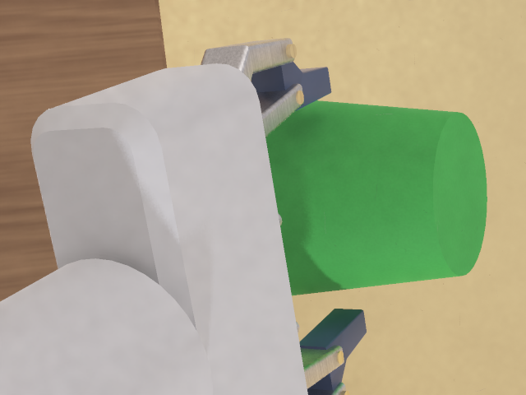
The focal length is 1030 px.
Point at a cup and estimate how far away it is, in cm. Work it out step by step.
Position in the image: (377, 195)
Endpoints: (370, 105), (390, 283)
Size in pixels = √((390 − 370)² + (283 − 105)²) = 179 px
Actual size ≈ 6.3 cm
Distance = focal length × actual size ÷ size in pixels = 1030 × 6.3 ÷ 179 = 36.3 cm
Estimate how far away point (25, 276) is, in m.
0.449
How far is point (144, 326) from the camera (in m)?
0.235
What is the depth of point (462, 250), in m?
0.356
